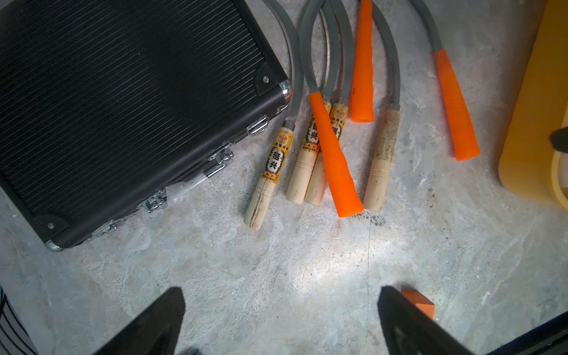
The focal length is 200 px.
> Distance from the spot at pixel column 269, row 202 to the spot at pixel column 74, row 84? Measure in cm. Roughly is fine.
approx 23 centimeters
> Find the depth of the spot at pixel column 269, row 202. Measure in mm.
259 millimeters or so.
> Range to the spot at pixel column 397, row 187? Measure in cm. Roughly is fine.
Roughly 29 centimeters from the viewpoint.
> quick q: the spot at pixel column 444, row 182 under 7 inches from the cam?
no
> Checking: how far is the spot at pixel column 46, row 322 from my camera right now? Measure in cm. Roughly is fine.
Close to 27 centimeters.
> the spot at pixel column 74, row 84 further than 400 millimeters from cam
no
